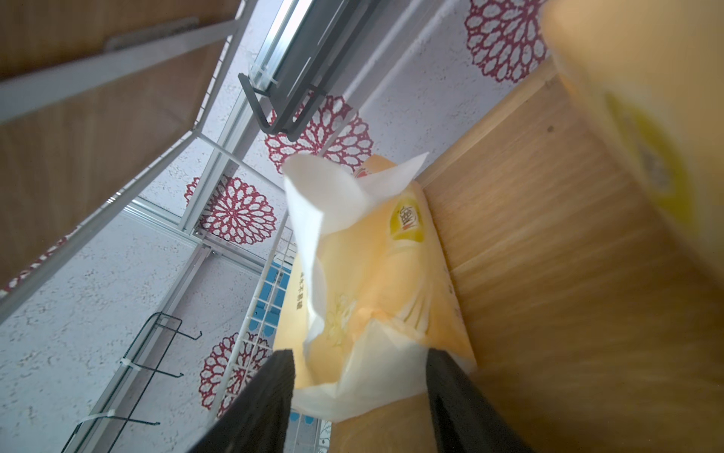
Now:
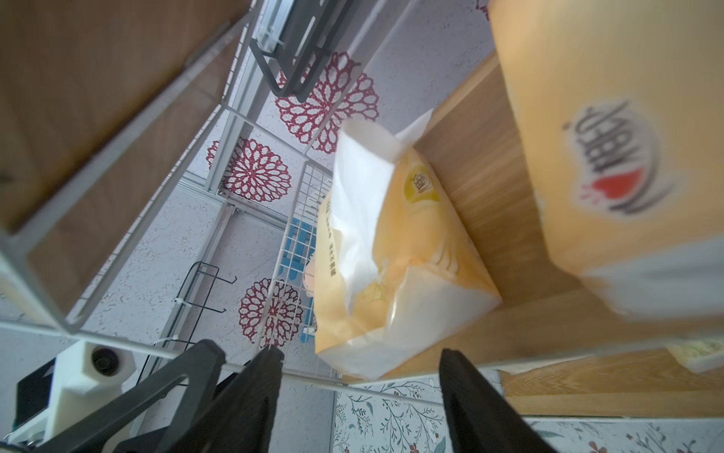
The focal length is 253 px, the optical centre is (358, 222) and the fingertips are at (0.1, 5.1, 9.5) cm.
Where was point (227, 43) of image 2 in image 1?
[195, 48]
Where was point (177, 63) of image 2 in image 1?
[90, 42]
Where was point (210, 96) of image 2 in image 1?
[177, 119]
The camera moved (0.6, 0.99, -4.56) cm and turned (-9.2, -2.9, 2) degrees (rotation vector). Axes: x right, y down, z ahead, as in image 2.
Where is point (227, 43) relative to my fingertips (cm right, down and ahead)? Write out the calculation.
In image 1: (195, 48)
Lens distortion: small
Corrected for the turn = (195, 48) rotated by (9.2, 2.9, -2) degrees = (185, -6)
Shift in y = -6 − 43 = -49 px
Pixels from centre = -6 − 222 = -228 px
Depth = (focal length × move down − pixels from centre × move ahead) / shift = (253 × 0.99 − (-228) × (-4.56)) / (-49) = (250.47 − 1039.68) / (-49) = -789.21 / (-49) = 16.1 cm
Right of the camera ≈ -8.4 cm
Down from the camera ≈ -10.6 cm
Offset = (right, down, depth) − fingertips = (-8.4, -10.6, 16.1) − (0.1, 5.1, 9.5) = (-8.5, -15.7, 6.6) cm
Between the fingers? no
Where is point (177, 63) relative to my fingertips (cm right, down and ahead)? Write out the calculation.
In image 1: (90, 42)
Lens distortion: small
Corrected for the turn = (90, 42) rotated by (9.2, 2.9, -2) degrees = (76, -4)
Shift in x = 76 − 177 = -101 px
Pixels from centre = 76 − 358 = -282 px
Depth = (focal length × move right − pixels from centre × move ahead) / shift = (253 × 0.6 − (-282) × (-4.56)) / (-101) = (151.8 − 1285.92) / (-101) = -1134.12 / (-101) = 11.2 cm
Right of the camera ≈ -8.0 cm
Down from the camera ≈ -6.5 cm
Offset = (right, down, depth) − fingertips = (-8.0, -6.5, 11.2) − (0.1, 5.1, 9.5) = (-8.1, -11.6, 1.7) cm
Between the fingers? no
